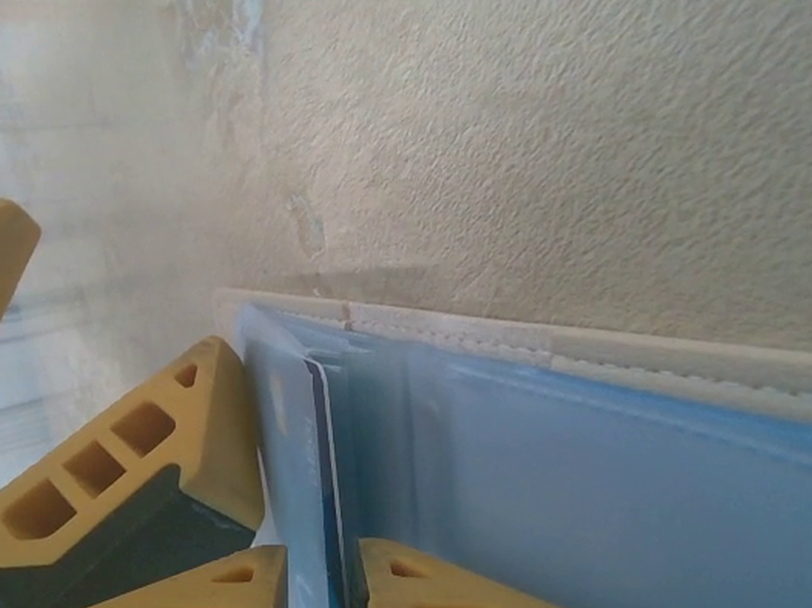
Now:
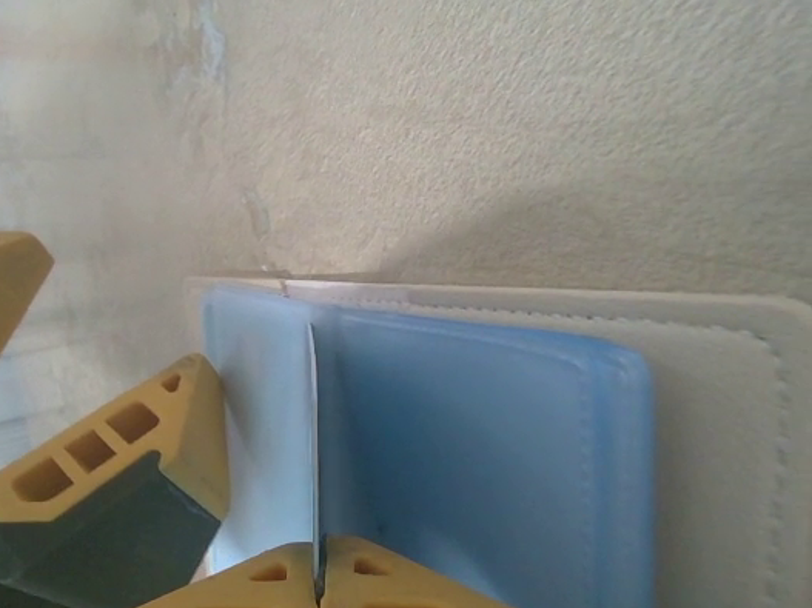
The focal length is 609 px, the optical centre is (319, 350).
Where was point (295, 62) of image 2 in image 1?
[365, 27]
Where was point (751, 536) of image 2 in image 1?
out of view
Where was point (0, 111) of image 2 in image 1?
[3, 81]
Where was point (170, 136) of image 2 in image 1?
[192, 118]
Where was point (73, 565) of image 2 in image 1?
out of view
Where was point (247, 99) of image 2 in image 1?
[294, 76]
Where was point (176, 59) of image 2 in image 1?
[199, 23]
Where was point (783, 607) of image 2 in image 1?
out of view
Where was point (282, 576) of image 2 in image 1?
on the gripper
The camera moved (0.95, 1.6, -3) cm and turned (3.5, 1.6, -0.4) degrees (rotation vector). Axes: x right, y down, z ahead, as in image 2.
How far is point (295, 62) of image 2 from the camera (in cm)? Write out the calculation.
In image 1: (365, 27)
Lens distortion: small
Without the rotation = (365, 27) rotated by (-3.5, -1.6, 0.4) degrees = (349, 74)
Shift in x = 349 - 295 = 54 px
Pixels from centre = 349 - 319 = 30 px
Depth = (focal length × move right - pixels from centre × move ahead) / shift = (609 × 0.95 - 30 × (-3)) / 54 = (578.55 - (-90)) / 54 = 668.55 / 54 = 12.4 cm
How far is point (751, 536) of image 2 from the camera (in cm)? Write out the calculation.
In image 1: out of view, so can't triangulate
Depth ≈ 6.6 cm
